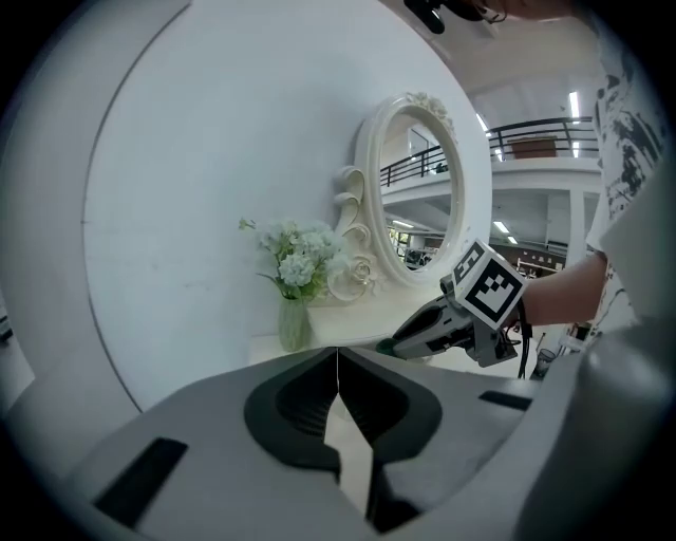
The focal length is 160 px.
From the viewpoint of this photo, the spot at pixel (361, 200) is 34.5 centimeters away.
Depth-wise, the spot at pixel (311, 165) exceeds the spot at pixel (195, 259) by 5.6 centimeters.
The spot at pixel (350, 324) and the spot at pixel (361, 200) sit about 27.5 centimeters from each other.
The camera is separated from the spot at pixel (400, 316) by 38.6 centimeters.
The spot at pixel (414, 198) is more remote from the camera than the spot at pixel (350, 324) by 314.3 centimeters.
